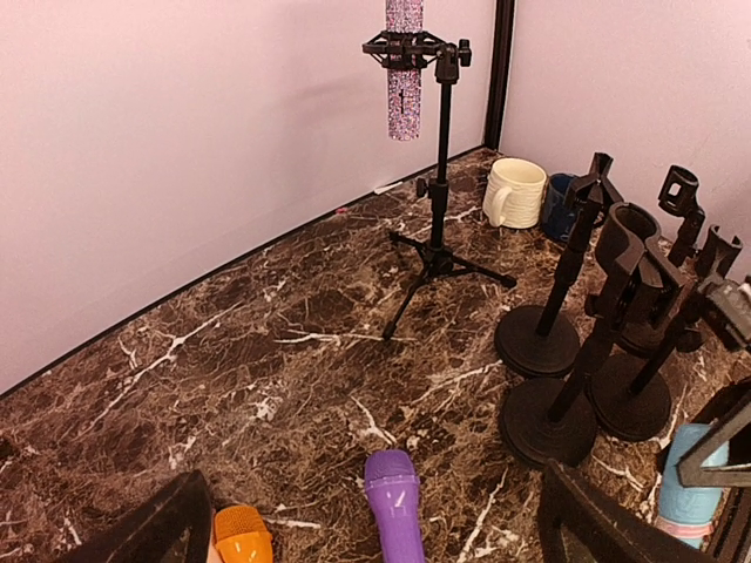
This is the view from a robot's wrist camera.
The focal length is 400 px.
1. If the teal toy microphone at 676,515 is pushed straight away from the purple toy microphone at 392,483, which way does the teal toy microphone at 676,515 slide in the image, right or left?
right
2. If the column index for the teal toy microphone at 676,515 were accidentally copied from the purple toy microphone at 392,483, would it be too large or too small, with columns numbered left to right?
too small
